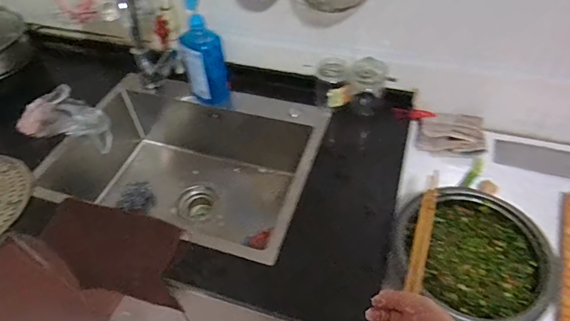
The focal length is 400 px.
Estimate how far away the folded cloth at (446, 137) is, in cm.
94.9
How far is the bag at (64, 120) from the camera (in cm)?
100.8
